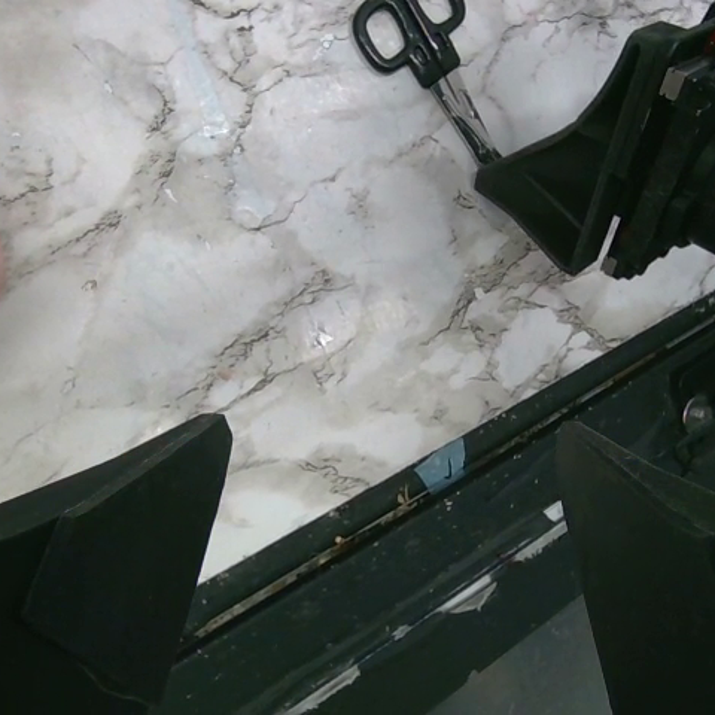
The straight-line distance between the gripper tips and the scissors at (428, 52) is 22.2 centimetres.
